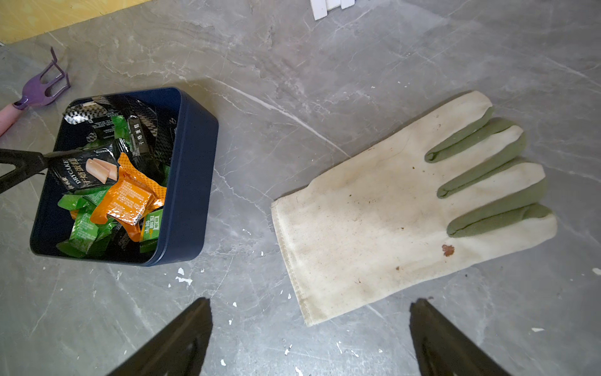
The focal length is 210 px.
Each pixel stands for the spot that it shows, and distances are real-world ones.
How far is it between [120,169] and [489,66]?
0.432 m

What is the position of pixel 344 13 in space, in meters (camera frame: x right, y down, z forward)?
(0.052, -0.221, 0.284)

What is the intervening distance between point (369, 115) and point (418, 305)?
0.674 ft

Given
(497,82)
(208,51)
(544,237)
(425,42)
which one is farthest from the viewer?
(208,51)

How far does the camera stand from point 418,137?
223mm

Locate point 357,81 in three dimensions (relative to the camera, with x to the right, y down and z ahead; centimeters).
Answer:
(6.3, -12.4, 26.1)

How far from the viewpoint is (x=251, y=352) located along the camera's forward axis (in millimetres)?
225

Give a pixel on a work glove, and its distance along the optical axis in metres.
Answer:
(374,211), 0.217 metres

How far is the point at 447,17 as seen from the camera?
252mm

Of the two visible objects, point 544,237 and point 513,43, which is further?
point 513,43

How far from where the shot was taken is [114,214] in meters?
0.245

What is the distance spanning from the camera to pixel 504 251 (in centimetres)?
18.7

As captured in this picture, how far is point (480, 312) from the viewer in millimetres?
189

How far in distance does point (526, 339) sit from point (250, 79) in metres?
0.392

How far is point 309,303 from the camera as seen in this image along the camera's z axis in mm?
216

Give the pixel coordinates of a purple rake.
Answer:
(42,87)

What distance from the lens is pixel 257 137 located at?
0.904 ft

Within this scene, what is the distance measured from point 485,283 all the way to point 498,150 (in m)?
0.117

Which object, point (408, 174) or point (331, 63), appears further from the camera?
point (331, 63)
